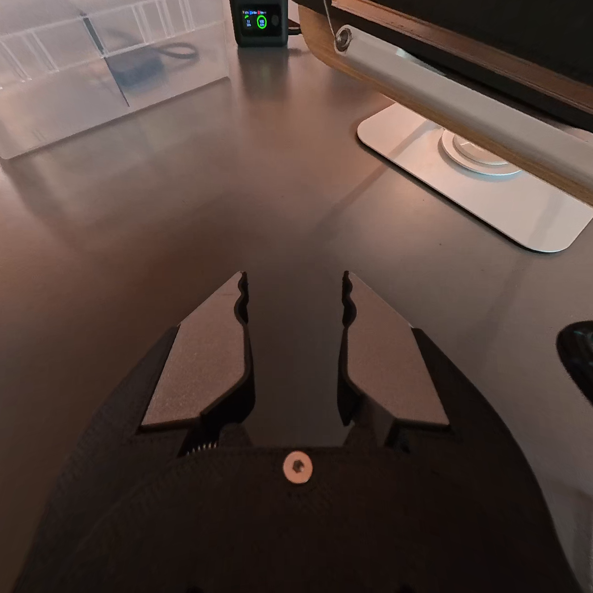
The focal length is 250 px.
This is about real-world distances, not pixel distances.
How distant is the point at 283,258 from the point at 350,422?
126mm

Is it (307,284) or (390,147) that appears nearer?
(307,284)

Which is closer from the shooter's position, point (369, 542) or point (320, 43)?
point (369, 542)

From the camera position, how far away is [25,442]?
14.2 centimetres

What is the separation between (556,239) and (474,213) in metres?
0.066

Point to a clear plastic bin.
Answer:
[64, 96]

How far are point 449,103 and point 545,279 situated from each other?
6.08 inches

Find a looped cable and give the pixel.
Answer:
(138, 69)

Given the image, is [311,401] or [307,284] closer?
[311,401]

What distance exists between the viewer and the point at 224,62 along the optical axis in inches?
12.12

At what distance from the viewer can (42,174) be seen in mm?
239

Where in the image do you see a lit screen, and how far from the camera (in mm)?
(260, 22), 337 mm

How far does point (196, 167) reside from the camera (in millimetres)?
247

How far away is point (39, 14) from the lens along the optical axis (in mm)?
197

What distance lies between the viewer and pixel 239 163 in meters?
0.251

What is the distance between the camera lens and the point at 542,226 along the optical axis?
21.4 centimetres

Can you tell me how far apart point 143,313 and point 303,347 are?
0.382ft

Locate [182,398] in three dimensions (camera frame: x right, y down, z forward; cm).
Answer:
(-3.1, 2.7, 6.7)

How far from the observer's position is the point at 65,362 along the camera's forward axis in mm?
162

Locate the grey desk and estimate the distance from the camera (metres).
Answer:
(192, 224), 0.215 metres

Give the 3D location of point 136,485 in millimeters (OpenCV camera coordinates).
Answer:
(-32, 38, 50)
